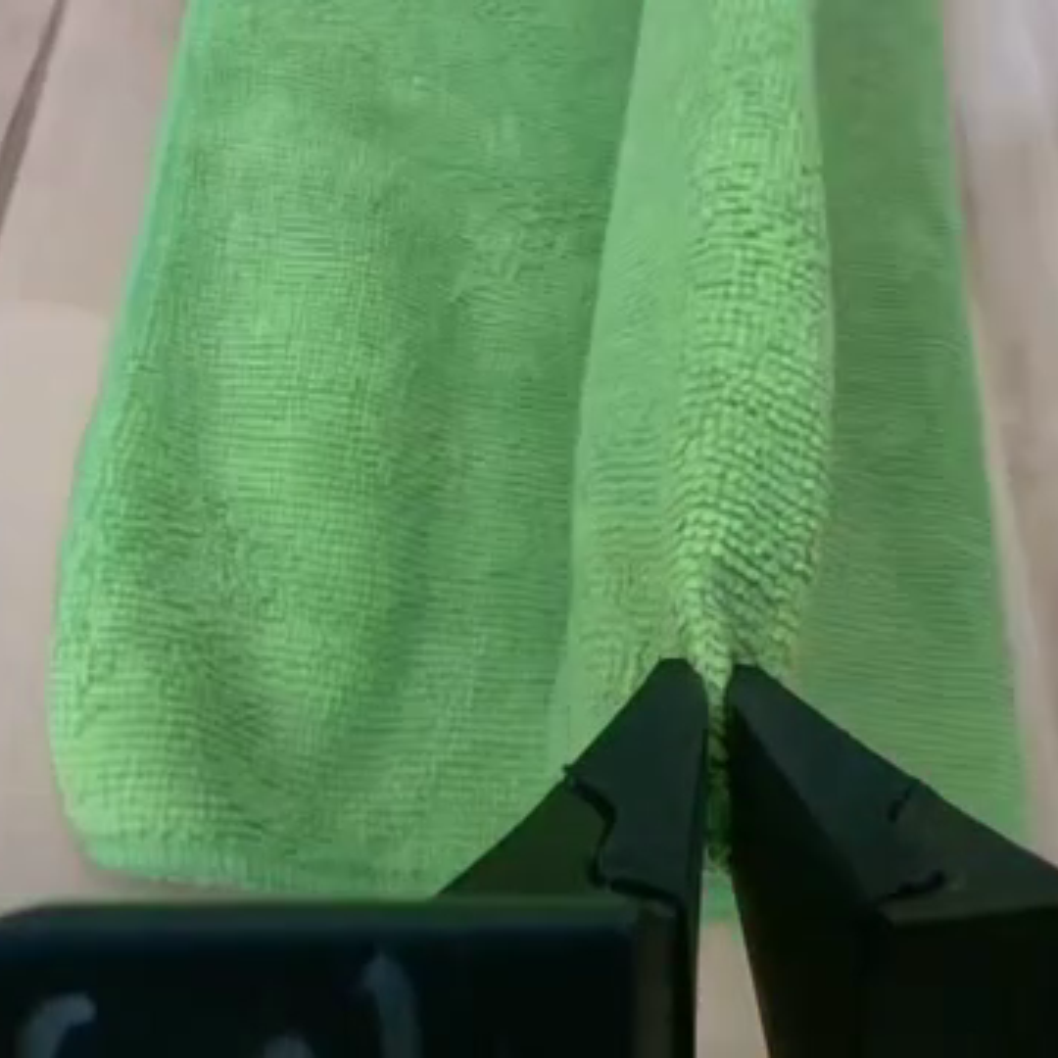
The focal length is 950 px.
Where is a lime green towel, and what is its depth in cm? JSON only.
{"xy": [533, 436], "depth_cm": 18.3}
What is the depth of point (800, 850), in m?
0.071
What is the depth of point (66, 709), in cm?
13.8
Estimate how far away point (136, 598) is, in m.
0.145
